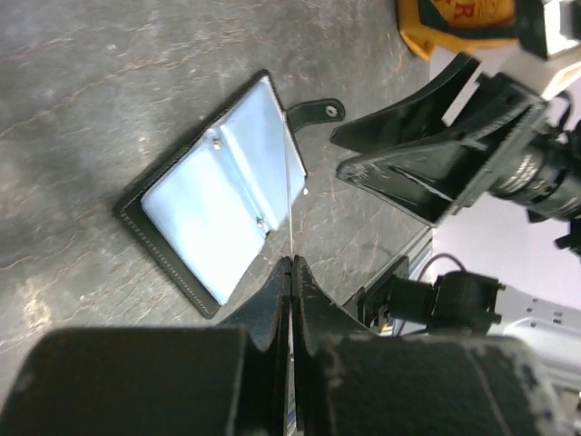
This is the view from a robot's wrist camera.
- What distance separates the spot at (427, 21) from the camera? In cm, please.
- Around 47 centimetres.
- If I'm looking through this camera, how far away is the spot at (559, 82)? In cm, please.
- Around 21 centimetres.
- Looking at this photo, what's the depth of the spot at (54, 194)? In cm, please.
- Around 16 centimetres.
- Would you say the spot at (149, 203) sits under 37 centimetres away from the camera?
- Yes.
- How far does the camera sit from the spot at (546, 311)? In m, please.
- Around 0.42 metres.
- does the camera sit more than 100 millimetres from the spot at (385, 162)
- Yes.
